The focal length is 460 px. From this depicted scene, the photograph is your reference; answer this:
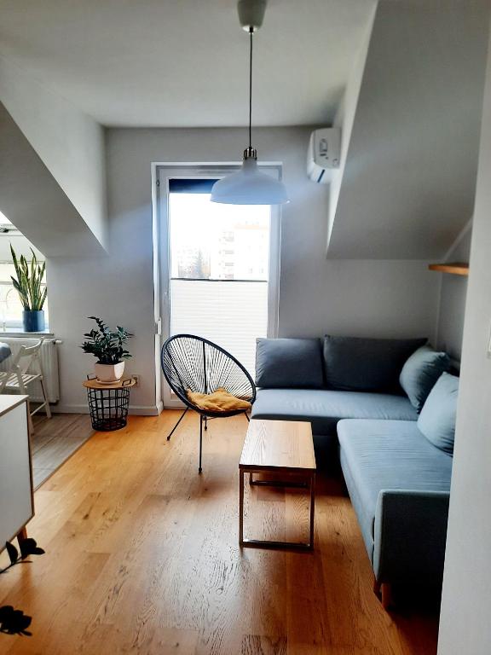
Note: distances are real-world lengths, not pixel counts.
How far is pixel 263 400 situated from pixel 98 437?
4.52 feet

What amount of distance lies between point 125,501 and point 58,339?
1.90 m

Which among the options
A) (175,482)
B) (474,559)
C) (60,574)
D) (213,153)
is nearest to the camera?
(474,559)

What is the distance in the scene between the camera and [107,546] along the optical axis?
228 cm

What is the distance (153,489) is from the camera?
2.84m

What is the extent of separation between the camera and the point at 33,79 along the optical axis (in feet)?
9.10

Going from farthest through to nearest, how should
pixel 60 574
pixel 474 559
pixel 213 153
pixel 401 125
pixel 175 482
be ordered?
pixel 213 153 → pixel 175 482 → pixel 401 125 → pixel 60 574 → pixel 474 559

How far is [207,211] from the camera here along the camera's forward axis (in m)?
3.99

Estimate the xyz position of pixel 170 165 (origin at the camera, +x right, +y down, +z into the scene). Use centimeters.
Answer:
(-63, -137, 394)

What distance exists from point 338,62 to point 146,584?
9.03 feet

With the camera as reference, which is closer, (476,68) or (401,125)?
(476,68)

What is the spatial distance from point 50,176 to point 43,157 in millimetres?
145

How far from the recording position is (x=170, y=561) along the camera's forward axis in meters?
2.17

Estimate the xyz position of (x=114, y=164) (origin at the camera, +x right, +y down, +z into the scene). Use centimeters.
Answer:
(-109, -136, 386)

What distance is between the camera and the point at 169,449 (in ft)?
11.3

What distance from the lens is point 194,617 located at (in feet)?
6.04

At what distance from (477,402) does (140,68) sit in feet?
8.09

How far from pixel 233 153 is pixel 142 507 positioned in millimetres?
2707

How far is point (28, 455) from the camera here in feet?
7.18

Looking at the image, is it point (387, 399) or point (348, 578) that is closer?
point (348, 578)

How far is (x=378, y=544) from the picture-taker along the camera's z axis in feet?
6.09

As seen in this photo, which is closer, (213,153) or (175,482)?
(175,482)

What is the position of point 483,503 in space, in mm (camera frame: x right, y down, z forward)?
(550, 406, 1068)
